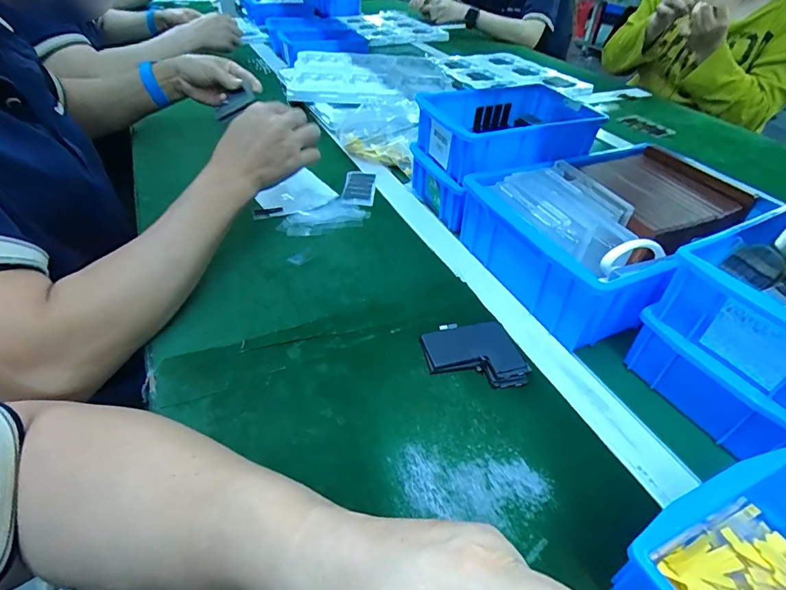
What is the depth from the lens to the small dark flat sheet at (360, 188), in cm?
58.9
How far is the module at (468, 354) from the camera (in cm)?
36.8
